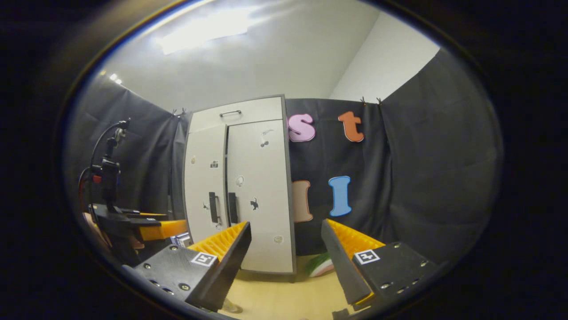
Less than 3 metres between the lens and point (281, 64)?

Yes

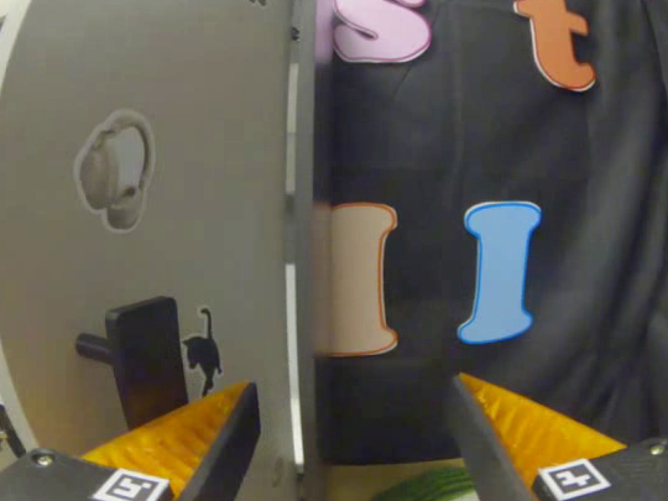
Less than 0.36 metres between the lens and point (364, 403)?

No

